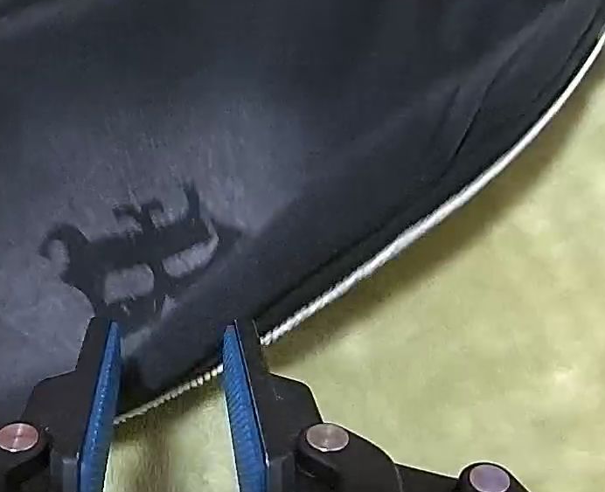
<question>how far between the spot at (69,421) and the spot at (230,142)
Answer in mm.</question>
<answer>142 millimetres or so.</answer>
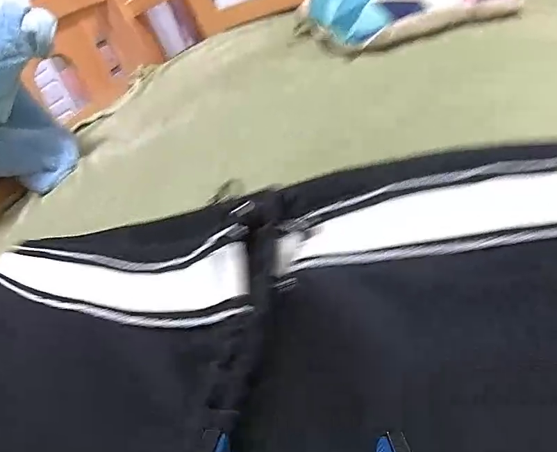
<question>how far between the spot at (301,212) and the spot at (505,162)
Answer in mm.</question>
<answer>124 millimetres or so.</answer>
